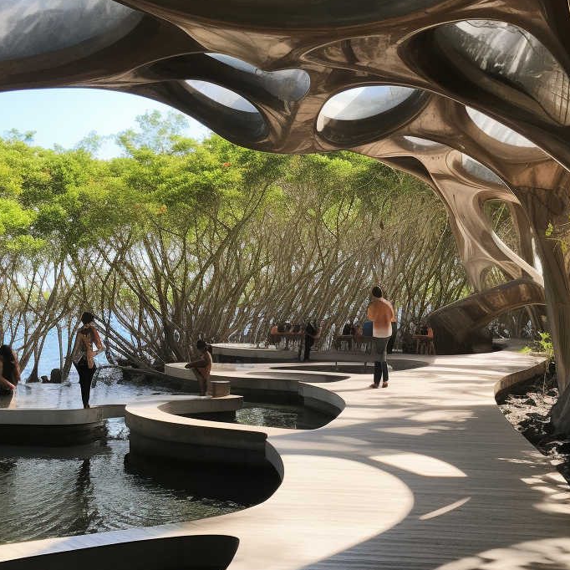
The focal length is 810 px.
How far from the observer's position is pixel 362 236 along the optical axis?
67.5 ft

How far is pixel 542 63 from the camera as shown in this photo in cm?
798

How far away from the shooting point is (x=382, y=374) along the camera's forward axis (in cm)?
1014

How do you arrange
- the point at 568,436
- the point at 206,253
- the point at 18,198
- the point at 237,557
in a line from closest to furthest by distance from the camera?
the point at 237,557
the point at 568,436
the point at 18,198
the point at 206,253

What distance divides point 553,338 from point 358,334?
8603 mm

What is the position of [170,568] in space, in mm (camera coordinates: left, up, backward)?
(616, -1522, -4387)

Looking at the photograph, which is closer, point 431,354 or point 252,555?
point 252,555

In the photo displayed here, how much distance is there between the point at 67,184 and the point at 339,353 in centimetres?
676

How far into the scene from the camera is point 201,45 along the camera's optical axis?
313 inches

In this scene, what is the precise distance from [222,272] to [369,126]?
27.9 feet

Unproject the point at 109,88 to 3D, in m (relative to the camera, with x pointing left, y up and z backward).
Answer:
(2.13, 2.38, -9.74)

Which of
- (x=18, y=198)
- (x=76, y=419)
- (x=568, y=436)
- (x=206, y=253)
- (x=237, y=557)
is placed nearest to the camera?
(x=237, y=557)

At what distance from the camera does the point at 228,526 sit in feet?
14.0

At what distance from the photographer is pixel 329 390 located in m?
10.2

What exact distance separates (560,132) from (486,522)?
426cm

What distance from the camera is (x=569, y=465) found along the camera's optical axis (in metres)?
6.86

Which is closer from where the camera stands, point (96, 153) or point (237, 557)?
point (237, 557)

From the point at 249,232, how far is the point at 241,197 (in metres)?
1.95

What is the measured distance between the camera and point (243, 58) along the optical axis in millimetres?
7837

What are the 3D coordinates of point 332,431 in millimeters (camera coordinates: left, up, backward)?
(-408, -1260, -6962)

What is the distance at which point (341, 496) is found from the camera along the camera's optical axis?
4809 millimetres

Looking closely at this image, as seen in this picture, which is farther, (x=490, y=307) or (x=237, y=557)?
(x=490, y=307)

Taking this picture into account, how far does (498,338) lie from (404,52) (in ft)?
59.6
